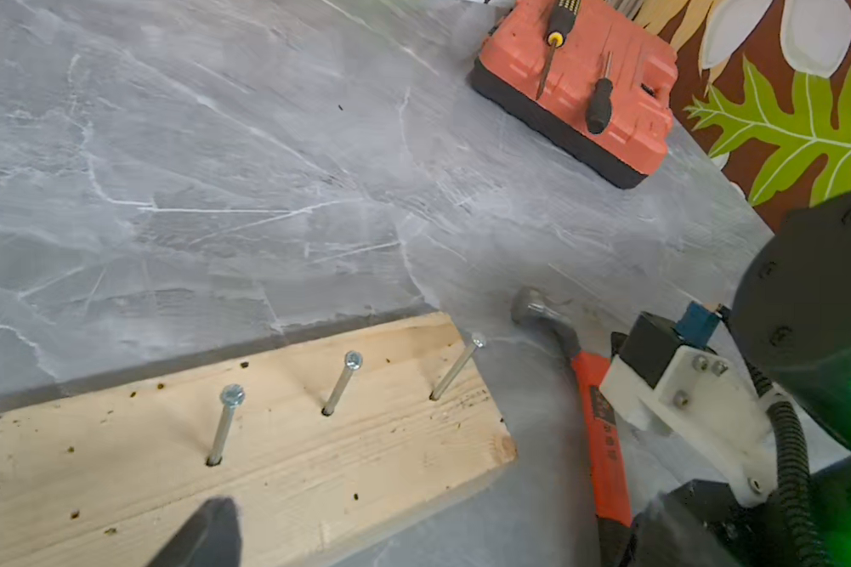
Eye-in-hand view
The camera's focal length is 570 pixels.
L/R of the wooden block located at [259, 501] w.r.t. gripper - Left.
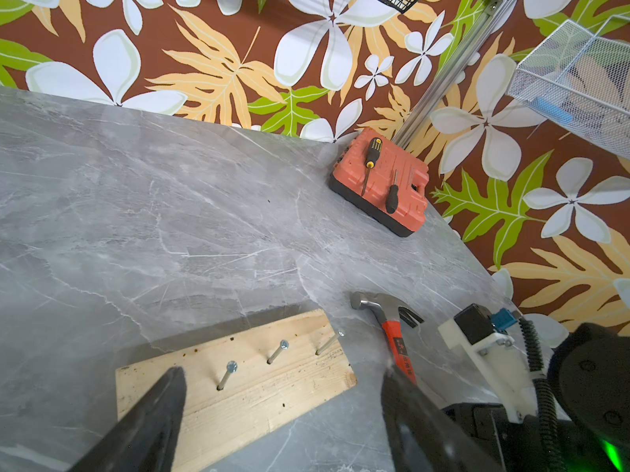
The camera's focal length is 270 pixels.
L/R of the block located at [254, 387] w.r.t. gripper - Left.
